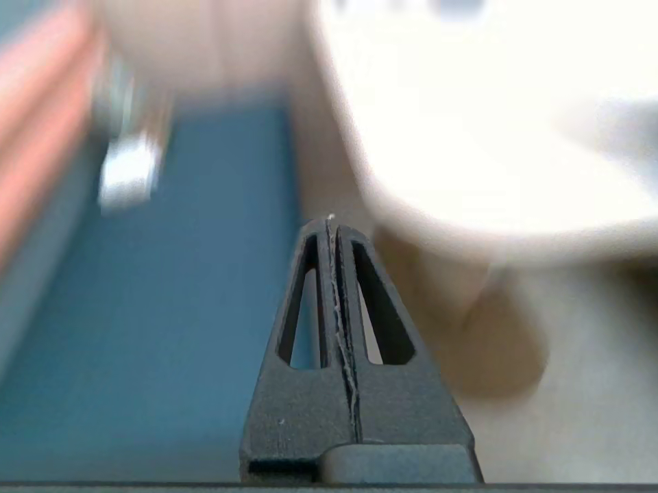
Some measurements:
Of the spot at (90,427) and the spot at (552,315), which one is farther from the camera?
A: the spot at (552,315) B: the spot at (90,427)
A
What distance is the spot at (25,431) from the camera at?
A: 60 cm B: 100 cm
A
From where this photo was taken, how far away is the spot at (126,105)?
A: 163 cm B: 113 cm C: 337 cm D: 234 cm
B
